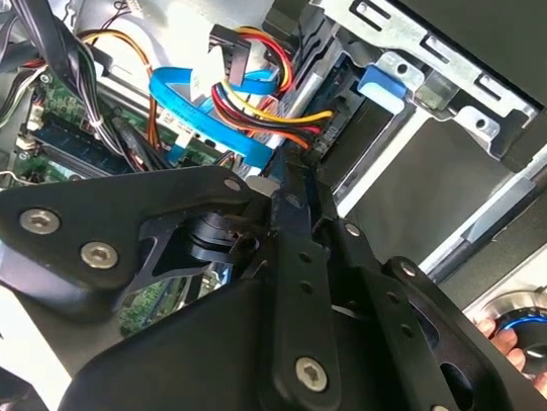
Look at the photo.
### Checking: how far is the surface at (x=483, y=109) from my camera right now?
About 13.9cm.

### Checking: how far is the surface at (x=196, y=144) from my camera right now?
About 31.3cm.

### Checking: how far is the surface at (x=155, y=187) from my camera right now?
About 9.4cm.

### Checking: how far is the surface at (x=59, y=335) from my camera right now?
About 6.4cm.

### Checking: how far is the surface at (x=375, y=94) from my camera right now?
About 13.6cm.

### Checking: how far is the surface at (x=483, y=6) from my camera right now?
About 11.0cm.

